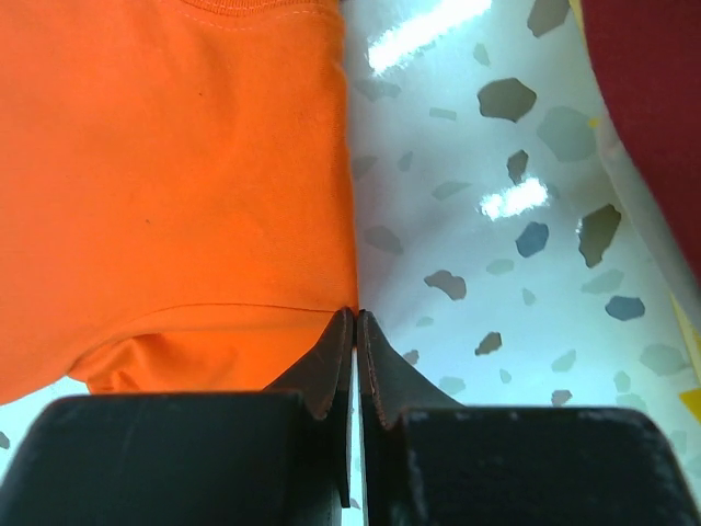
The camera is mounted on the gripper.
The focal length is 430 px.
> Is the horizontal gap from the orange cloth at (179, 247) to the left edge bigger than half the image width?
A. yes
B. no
B
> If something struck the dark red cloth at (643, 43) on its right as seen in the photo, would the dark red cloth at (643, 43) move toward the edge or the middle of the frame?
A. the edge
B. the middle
B
